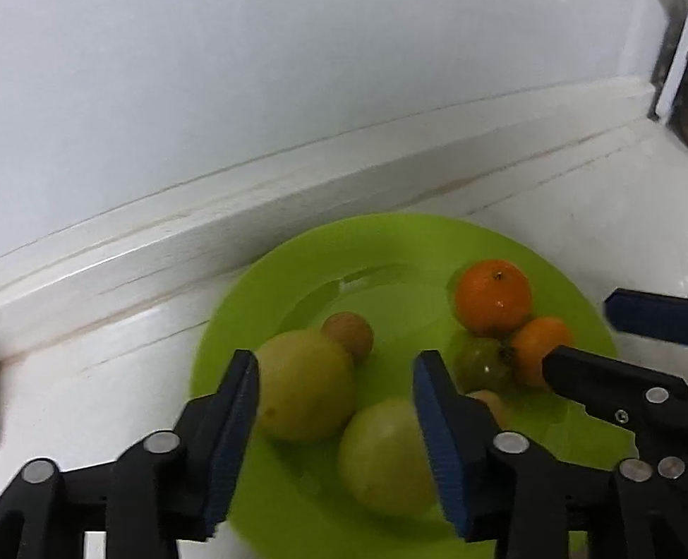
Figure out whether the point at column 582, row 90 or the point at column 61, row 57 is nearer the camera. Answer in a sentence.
Of the point at column 582, row 90 and the point at column 61, row 57, the one nearer the lens is the point at column 61, row 57.
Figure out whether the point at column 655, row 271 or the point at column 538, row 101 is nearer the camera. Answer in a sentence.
Of the point at column 655, row 271 and the point at column 538, row 101, the one nearer the lens is the point at column 655, row 271.
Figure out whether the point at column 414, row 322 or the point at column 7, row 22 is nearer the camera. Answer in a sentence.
Of the point at column 414, row 322 and the point at column 7, row 22, the one nearer the lens is the point at column 7, row 22.
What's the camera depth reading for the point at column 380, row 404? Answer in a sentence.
The point at column 380, row 404 is at a depth of 6.4 inches.
